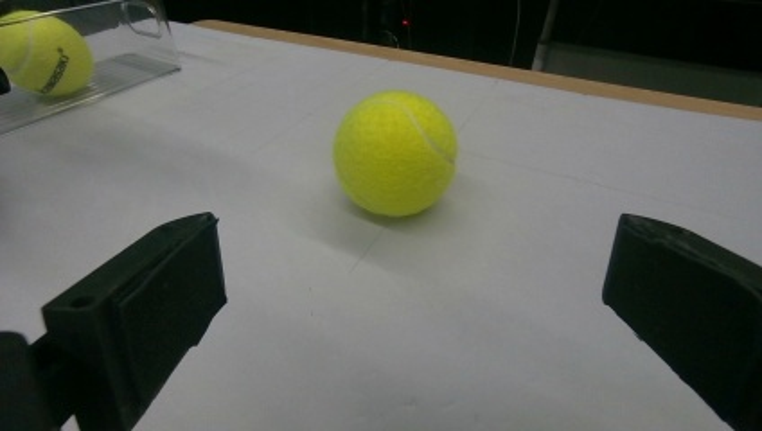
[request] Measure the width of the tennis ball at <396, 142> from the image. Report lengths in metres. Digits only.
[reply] 0.062
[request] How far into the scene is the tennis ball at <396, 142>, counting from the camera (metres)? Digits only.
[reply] 0.180
